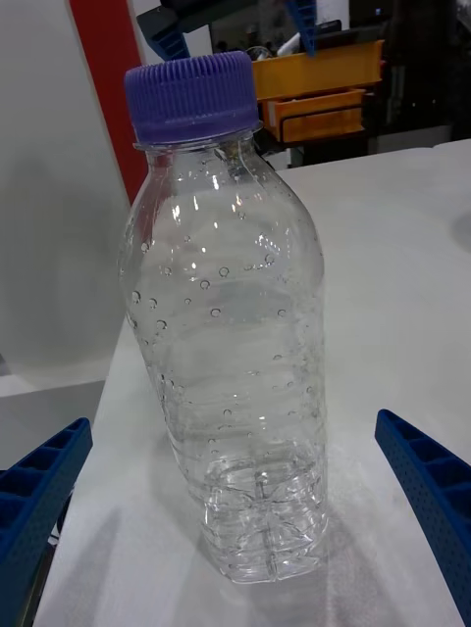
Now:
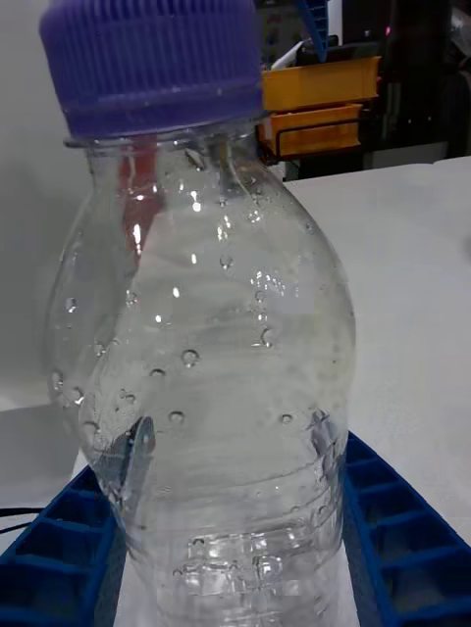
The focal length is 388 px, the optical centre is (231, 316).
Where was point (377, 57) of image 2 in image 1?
[381, 40]
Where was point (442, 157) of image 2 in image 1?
[443, 140]
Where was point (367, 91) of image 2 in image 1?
[370, 76]
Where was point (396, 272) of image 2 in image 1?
[390, 251]
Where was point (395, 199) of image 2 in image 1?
[394, 183]
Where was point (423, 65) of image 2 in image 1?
[427, 46]
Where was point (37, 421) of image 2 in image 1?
[56, 403]
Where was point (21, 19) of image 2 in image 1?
[32, 16]
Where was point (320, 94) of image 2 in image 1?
[323, 80]
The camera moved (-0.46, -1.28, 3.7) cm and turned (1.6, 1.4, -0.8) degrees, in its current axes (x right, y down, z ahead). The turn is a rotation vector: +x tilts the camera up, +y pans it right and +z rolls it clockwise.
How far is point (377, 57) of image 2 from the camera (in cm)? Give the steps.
Match in image 1: (381, 40)
Lens distortion: too large to triangulate
Depth by eye ≈ 112.3 cm
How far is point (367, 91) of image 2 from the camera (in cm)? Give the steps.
Match in image 1: (370, 76)
Lens distortion: too large to triangulate
Depth by eye ≈ 116.2 cm
